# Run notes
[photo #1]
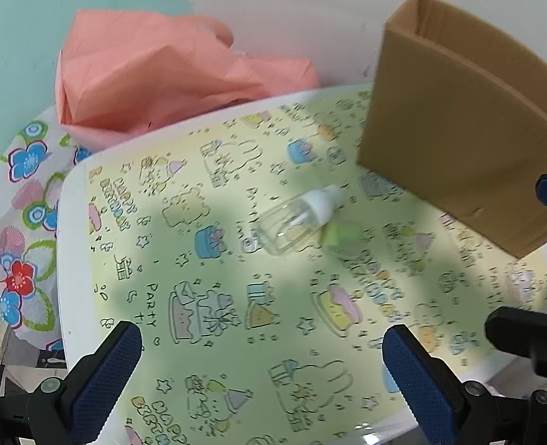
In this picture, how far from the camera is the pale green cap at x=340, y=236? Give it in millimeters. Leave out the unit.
257

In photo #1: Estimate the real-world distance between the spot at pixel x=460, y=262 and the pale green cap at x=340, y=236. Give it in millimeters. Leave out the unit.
131

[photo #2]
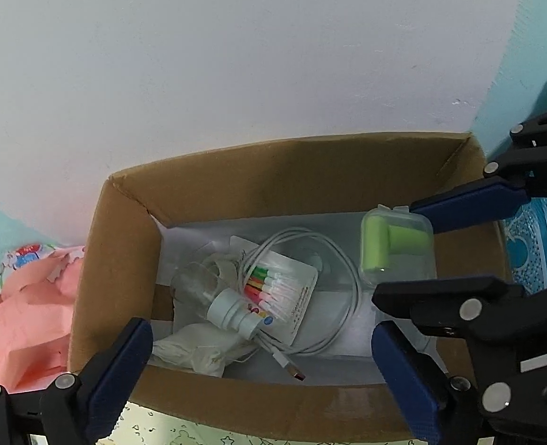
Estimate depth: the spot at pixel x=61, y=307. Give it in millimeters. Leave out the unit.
252

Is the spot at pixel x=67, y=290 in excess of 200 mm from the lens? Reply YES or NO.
YES

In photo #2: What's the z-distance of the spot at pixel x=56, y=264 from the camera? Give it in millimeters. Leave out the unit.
277

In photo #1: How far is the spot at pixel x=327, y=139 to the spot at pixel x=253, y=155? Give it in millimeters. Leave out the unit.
85

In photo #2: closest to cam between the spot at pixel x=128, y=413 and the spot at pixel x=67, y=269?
spot at pixel x=128, y=413

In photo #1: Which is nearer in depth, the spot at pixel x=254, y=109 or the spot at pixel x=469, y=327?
spot at pixel x=469, y=327

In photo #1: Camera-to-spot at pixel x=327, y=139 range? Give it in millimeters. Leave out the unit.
302

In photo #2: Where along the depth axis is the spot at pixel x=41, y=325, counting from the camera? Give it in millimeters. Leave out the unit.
240

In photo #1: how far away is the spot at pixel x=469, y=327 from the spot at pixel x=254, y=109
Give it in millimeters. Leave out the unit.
317

